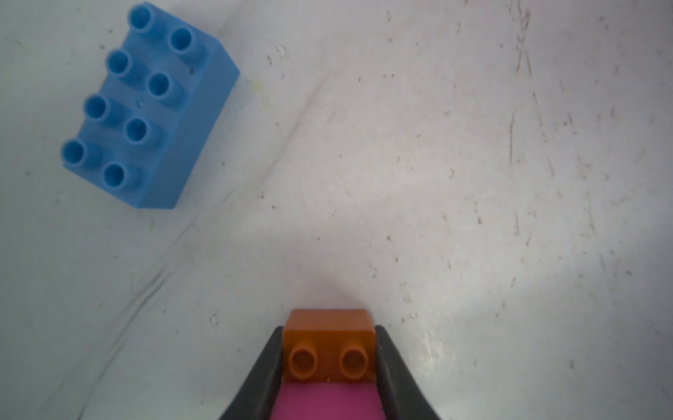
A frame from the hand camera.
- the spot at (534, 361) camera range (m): 0.10
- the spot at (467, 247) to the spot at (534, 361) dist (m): 0.05
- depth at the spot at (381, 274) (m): 0.10
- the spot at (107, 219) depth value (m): 0.10
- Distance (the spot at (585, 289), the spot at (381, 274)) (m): 0.08
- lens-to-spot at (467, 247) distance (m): 0.10
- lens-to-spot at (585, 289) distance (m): 0.10
